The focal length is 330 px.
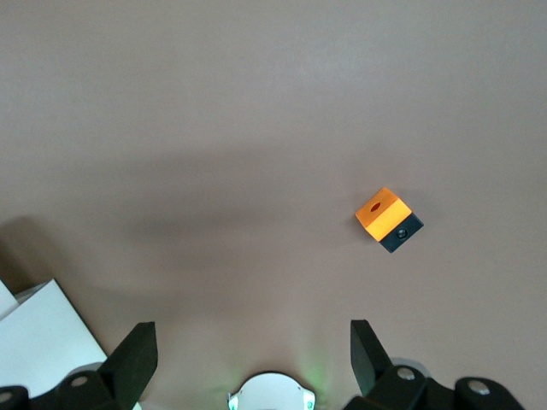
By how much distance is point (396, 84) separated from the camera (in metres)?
0.53

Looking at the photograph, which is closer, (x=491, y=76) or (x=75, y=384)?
(x=75, y=384)

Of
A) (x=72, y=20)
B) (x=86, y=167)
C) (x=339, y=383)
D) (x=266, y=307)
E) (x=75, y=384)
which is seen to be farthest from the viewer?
(x=339, y=383)

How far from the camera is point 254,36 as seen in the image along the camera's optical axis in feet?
1.67

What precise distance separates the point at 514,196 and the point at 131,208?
27.09 inches

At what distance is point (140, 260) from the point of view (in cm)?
62.6

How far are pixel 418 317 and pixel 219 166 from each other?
19.46 inches

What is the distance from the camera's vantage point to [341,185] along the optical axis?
582 millimetres

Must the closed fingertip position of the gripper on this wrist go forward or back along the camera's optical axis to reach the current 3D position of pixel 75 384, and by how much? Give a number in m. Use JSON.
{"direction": "back", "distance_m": 0.058}

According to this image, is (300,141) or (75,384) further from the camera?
(300,141)

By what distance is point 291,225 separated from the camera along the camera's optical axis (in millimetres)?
604

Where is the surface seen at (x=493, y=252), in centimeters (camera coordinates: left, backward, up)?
(-41.3, -62.1, -8.7)

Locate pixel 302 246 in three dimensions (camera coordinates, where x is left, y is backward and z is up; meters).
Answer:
(-0.051, -0.617, -0.075)

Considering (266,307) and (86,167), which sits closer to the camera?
(86,167)

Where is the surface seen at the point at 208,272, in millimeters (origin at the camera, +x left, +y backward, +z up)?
(127, -634, -128)

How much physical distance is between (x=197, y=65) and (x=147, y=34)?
86 millimetres

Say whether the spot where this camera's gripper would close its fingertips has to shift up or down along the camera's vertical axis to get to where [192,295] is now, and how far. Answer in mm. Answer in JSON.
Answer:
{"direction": "down", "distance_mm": 115}

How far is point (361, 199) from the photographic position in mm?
589

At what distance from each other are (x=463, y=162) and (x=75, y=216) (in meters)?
0.70

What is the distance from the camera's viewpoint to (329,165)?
57.0 centimetres

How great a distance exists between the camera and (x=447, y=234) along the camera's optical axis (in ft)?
2.00

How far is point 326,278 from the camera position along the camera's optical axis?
25.15 inches

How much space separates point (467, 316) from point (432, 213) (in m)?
0.25

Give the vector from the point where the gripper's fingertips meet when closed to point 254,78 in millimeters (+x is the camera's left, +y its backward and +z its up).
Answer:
(23, -363, 265)

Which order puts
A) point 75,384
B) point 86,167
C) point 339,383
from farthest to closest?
point 339,383
point 86,167
point 75,384

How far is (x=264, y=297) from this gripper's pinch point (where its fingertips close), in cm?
50.3

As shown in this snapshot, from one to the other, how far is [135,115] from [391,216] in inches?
17.64
